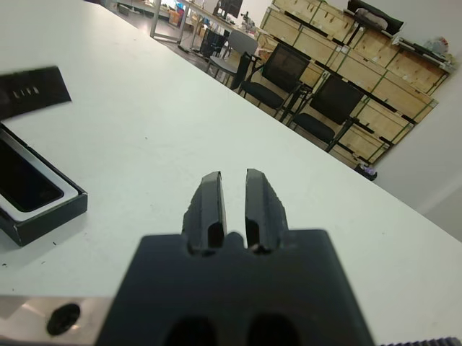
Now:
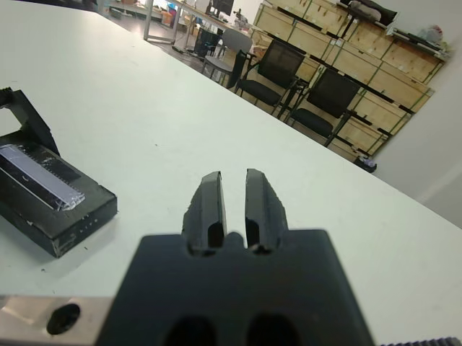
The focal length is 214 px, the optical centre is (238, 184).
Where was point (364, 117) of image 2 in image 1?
[367, 125]
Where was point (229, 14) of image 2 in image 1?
[236, 17]
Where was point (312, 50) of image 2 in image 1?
[318, 56]
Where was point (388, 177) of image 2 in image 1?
[388, 186]
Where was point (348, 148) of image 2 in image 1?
[349, 155]
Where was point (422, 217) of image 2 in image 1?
[421, 227]
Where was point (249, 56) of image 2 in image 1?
[254, 58]
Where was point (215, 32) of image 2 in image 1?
[222, 34]
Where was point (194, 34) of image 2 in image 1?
[201, 34]
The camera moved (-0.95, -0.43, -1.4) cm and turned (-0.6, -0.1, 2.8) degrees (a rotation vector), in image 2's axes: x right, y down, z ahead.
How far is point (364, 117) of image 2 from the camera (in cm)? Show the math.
Match in image 1: (367, 125)
Lens distortion: small
Without the rotation = (367, 125) rotated by (0.6, 0.1, -2.8) degrees = (365, 116)
Shift in x = 365 - 364 = 1 px, too small to triangulate
Depth: about 259.6 cm
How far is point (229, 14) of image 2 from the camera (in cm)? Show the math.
Match in image 1: (236, 17)
Lens distortion: small
Without the rotation = (236, 17) rotated by (0.6, 0.1, -2.8) degrees = (228, 14)
Shift in x = 228 - 229 = -1 px, too small to triangulate
Depth: about 352.8 cm
